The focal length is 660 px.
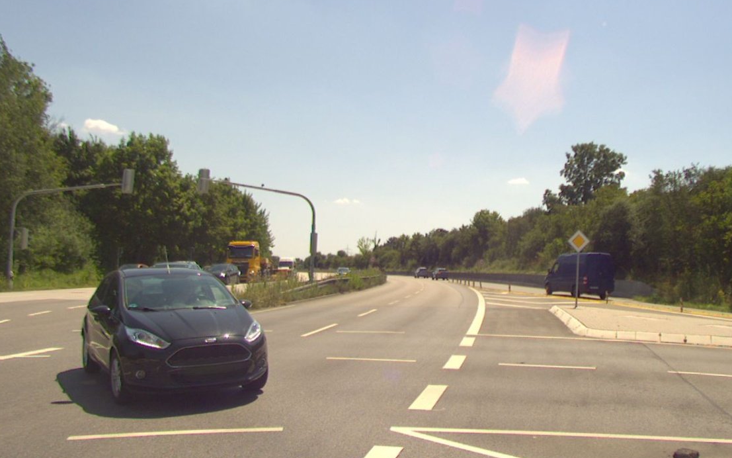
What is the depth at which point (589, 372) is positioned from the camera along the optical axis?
9.67m

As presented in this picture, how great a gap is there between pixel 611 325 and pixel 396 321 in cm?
597

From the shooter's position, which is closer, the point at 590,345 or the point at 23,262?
the point at 590,345

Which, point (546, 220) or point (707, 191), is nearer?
point (707, 191)

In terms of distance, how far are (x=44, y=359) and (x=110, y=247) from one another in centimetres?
4891

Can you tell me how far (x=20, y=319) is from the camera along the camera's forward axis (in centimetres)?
1847

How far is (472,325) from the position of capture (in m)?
17.5

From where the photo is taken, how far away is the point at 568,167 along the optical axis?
68396mm

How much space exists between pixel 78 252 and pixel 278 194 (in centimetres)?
2038

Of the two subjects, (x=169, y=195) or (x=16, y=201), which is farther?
(x=169, y=195)

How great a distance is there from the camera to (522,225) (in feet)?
226

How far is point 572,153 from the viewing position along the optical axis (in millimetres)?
68901

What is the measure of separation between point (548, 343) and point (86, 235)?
4719cm

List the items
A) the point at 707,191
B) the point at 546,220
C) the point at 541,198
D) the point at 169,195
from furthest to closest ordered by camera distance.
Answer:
the point at 541,198, the point at 546,220, the point at 169,195, the point at 707,191

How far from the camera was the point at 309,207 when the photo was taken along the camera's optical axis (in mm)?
36416

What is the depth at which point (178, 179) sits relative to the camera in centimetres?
6084

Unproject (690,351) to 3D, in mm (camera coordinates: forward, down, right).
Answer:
(12629, 2349, 6452)

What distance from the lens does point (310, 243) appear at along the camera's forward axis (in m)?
36.5

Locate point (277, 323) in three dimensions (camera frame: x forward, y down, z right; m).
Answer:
(18.12, 2.51, -2.39)

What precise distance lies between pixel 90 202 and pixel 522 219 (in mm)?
41820

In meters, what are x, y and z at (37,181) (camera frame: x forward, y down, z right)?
(41.79, -2.76, -19.94)

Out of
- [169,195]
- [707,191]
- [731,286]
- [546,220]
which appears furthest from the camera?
[546,220]

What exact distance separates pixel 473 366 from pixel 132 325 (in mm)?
5152
